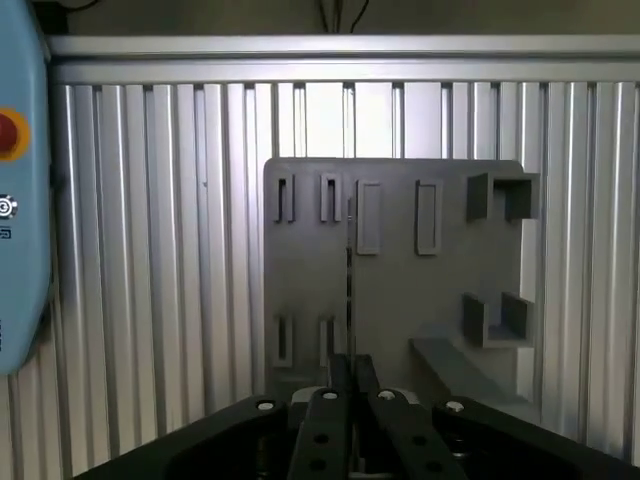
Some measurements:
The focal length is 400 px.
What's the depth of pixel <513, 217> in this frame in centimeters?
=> 30 centimeters.
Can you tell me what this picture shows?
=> A black robot gripper is over a grey plate with slots and raised holders, which lies on a ribbed silver metal surface beside a blue device with a red button.
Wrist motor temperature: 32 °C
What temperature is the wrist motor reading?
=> 32 °C
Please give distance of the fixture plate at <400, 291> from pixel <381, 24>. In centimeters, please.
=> 100 centimeters.
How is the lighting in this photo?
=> The lighting is uneven, with bright glare on the metal near the top centre and darker areas around the gripper.
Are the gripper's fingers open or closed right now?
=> Closed or nearly closed
